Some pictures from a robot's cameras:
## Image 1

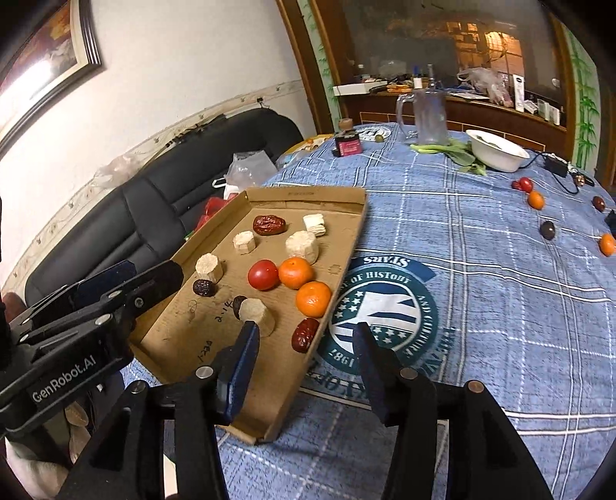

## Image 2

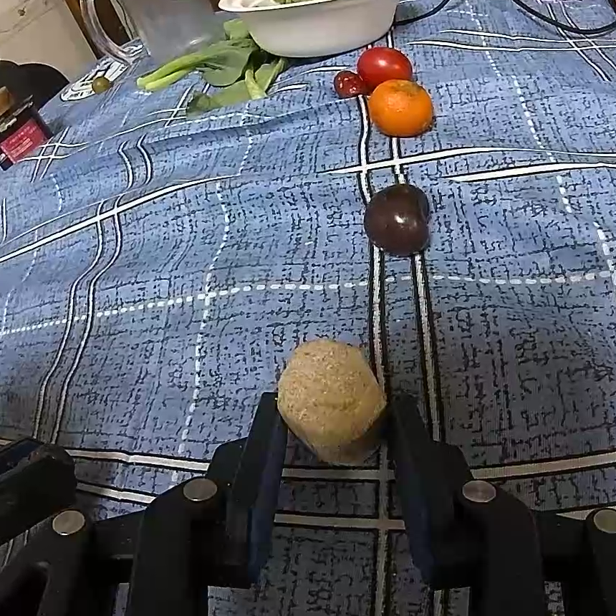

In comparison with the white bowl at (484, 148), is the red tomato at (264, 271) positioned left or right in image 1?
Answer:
left
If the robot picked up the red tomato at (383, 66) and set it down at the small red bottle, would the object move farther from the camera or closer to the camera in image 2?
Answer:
farther
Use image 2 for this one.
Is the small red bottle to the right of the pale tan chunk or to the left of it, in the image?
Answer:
left
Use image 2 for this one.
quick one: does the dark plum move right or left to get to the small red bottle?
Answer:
left
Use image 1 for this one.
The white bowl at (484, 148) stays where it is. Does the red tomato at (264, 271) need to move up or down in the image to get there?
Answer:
up
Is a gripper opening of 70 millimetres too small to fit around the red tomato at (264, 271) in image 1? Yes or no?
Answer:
no
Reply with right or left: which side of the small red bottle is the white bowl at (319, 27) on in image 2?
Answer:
right
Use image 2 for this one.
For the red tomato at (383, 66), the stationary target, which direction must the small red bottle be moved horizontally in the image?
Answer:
right
